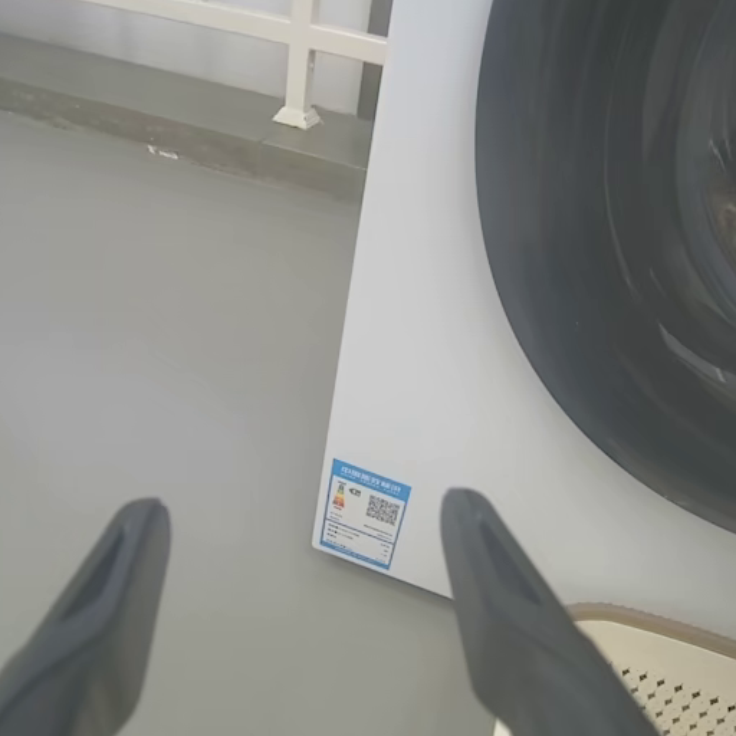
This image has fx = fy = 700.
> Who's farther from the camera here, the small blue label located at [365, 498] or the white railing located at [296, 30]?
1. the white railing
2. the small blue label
1.
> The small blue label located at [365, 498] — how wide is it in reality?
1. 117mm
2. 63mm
2.
